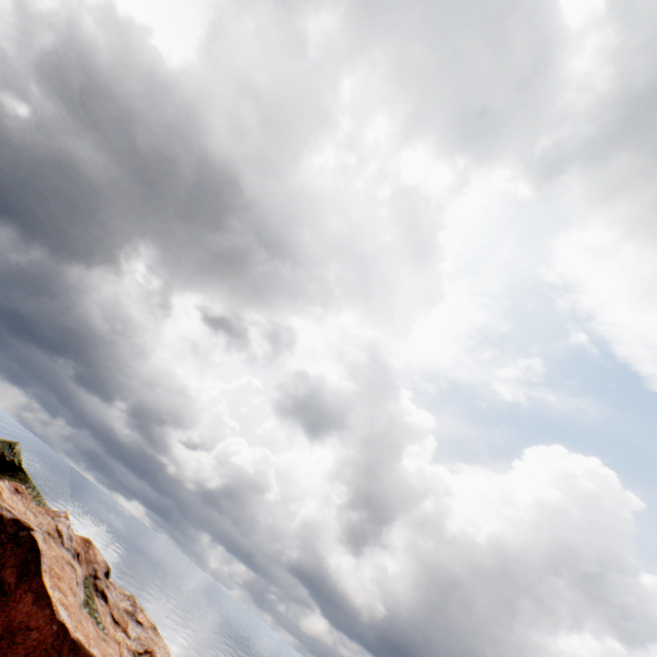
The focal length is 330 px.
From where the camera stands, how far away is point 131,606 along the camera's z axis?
43.4 metres

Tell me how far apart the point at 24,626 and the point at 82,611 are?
12393 millimetres

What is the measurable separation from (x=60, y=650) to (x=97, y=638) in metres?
11.3

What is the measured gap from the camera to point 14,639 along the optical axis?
2402 centimetres

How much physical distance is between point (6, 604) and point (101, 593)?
1984cm

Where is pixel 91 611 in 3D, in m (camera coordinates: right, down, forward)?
(-26.47, 31.64, 36.75)

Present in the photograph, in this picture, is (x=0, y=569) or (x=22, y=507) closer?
(x=0, y=569)

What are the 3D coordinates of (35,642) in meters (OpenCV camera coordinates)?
(-21.83, 23.36, 24.47)

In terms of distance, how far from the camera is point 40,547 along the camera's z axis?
2769 cm

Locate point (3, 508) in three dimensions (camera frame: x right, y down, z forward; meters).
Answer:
(-28.02, 15.54, 28.33)

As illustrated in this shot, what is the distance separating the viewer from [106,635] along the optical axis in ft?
119

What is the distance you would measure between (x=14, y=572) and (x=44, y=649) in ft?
19.9

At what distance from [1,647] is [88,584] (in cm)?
1789

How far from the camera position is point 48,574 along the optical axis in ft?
94.2

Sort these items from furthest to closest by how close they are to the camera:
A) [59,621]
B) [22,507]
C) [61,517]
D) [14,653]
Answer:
[61,517] → [22,507] → [59,621] → [14,653]

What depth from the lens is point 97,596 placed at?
39188mm

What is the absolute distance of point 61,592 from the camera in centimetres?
2867

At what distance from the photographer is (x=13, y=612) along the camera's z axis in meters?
24.4

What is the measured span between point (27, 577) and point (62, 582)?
532cm

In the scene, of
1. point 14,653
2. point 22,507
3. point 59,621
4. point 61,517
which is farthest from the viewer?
point 61,517

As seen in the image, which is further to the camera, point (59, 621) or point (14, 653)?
point (59, 621)

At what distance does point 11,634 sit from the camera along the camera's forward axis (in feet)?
78.8
